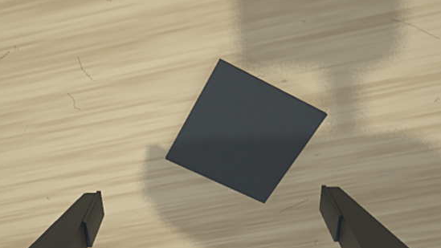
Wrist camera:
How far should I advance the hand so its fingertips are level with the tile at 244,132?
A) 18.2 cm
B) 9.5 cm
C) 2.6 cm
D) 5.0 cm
D) 5.0 cm
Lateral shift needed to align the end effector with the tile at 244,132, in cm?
Right 1.7 cm.
